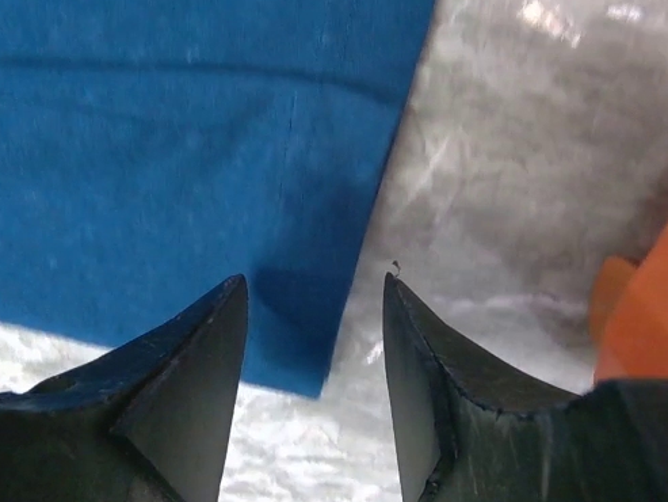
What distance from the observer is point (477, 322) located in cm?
17.2

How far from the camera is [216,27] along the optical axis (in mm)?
130

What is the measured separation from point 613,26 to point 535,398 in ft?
0.343

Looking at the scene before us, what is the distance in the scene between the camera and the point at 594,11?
0.128 metres

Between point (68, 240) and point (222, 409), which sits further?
point (68, 240)

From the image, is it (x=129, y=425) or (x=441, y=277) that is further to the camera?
(x=441, y=277)

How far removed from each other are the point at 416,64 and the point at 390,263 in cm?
5.9

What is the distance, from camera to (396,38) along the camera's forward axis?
130 mm

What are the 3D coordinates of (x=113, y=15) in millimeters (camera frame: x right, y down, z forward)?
(-55, -59, 130)

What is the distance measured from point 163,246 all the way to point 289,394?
70mm

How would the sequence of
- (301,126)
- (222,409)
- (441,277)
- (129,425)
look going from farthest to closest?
(441,277) → (301,126) → (222,409) → (129,425)

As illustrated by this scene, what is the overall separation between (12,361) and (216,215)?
9.9 cm

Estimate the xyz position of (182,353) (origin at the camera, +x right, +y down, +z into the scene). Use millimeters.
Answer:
(-26, 18, 92)

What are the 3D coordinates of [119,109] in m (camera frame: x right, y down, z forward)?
(-0.057, -0.038, 0.140)

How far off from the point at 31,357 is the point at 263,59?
133 millimetres

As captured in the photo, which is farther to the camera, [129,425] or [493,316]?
[493,316]

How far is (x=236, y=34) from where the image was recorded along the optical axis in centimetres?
13.1

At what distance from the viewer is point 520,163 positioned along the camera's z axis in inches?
5.79

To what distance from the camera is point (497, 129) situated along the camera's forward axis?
5.62 inches

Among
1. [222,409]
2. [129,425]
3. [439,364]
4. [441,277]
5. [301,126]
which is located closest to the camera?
[129,425]

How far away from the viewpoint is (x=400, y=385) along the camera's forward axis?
4.39 inches

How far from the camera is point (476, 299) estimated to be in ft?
0.552

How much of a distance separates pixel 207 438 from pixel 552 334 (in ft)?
0.384
